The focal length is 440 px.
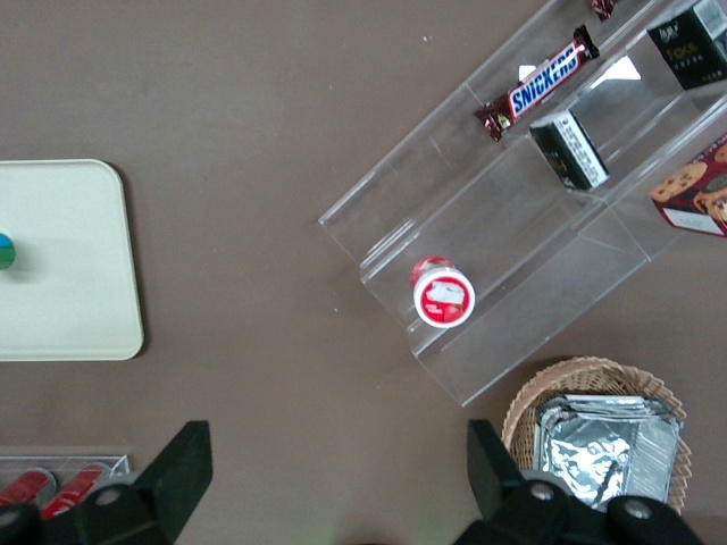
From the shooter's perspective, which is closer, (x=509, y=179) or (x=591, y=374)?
(x=509, y=179)

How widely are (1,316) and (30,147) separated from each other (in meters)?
0.235

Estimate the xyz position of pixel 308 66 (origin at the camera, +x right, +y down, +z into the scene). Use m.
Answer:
(-0.072, -0.246, 0.517)

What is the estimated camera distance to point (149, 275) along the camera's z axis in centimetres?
57.6

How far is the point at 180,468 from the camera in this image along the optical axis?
11.5 cm

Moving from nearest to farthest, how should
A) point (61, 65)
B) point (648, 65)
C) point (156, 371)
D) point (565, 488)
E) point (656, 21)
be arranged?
point (565, 488) < point (656, 21) < point (648, 65) < point (61, 65) < point (156, 371)

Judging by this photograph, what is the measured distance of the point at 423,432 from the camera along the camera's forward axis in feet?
2.030

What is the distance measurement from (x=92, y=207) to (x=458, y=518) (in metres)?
0.671

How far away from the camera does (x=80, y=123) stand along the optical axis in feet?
1.756

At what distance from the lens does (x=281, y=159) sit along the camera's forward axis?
0.541m

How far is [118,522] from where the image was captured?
0.284 ft

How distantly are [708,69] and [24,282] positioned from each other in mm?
813

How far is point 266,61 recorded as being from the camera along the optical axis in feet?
1.694

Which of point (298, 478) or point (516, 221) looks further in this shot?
point (298, 478)

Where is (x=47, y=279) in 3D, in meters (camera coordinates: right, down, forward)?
(-0.430, 0.009, 0.579)

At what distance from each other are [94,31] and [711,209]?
0.655 metres

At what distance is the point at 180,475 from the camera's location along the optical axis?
0.115 metres

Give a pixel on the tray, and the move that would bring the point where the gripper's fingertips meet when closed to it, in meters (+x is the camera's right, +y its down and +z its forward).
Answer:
[68, 261], offset (-0.387, -0.068, 0.418)
